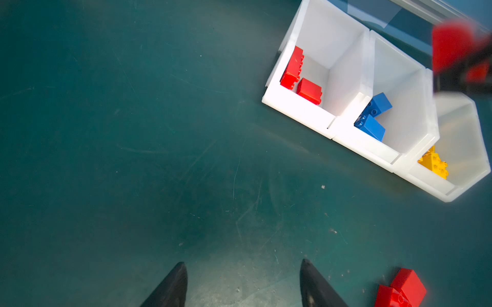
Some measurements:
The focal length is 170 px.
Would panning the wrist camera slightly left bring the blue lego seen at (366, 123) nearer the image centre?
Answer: no
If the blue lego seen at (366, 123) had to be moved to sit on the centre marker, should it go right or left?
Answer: left
